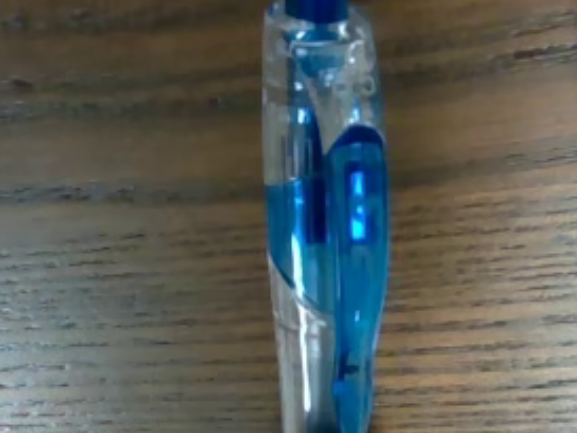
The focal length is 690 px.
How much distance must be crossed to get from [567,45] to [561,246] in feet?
0.074

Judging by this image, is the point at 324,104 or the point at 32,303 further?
the point at 32,303

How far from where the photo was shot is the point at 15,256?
3.57 inches

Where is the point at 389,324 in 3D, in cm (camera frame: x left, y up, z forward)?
(-1.3, -1.3, 8.4)

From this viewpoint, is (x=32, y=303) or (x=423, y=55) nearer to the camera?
(x=423, y=55)

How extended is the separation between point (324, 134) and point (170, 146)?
2.1cm

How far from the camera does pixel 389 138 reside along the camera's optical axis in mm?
76

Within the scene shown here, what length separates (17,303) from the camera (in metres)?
0.094

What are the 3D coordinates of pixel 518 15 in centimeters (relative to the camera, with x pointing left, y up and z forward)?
(-2.3, 2.0, 6.9)

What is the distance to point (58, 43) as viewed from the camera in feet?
0.259

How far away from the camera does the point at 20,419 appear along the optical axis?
0.332 ft

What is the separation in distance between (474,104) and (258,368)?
4.4cm

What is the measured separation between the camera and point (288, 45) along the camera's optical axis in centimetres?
6.8

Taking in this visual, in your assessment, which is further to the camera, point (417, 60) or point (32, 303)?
point (32, 303)

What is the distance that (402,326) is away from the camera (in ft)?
0.276

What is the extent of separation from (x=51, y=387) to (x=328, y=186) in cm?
5.4

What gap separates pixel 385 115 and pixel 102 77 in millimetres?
32

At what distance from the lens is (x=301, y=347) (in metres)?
0.077

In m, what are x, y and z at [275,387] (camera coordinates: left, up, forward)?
(0.002, -0.023, 0.091)

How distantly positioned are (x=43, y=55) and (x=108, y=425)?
2.04 inches

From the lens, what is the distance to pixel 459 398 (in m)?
0.087
